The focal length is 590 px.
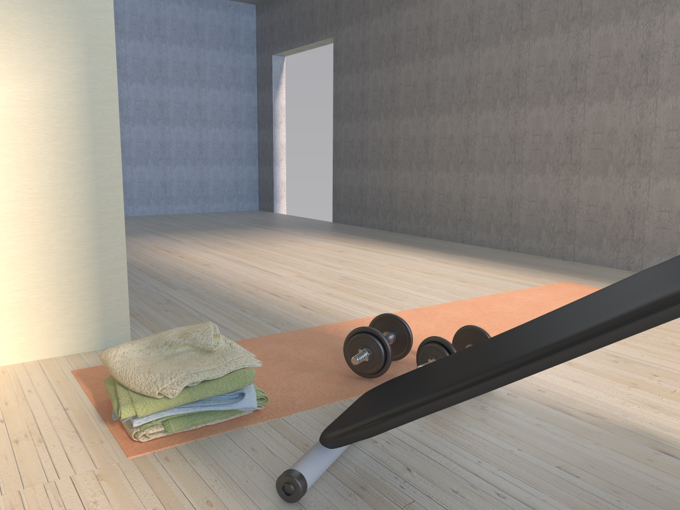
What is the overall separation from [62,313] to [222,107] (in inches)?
242

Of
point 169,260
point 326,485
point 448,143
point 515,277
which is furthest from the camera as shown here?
point 448,143

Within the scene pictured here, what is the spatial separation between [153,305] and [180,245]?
2.09 meters

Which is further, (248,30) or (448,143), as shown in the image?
(248,30)

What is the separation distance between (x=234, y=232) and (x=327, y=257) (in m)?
1.78

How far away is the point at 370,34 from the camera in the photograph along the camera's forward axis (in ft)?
19.6

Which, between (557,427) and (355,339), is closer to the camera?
(557,427)

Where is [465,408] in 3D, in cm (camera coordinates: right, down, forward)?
(37, 45, 174)

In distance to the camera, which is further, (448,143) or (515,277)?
(448,143)

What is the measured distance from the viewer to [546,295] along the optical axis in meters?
3.19

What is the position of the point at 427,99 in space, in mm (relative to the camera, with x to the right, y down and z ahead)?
(802, -1414, 5368)

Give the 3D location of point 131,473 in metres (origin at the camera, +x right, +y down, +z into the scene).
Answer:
(-0.49, 0.51, 1.37)

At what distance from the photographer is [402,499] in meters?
1.27

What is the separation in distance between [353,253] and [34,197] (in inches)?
110

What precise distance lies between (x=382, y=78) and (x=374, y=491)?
5120mm

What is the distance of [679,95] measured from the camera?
3.58m

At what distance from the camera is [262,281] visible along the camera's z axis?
3.52 m

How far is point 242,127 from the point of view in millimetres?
8066

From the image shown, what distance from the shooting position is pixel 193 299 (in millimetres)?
3047

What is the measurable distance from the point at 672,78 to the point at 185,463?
11.9ft

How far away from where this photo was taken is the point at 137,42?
7.15 meters

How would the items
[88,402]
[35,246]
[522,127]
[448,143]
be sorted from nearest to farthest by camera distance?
[88,402] < [35,246] < [522,127] < [448,143]

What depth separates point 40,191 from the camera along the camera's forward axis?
2.06m
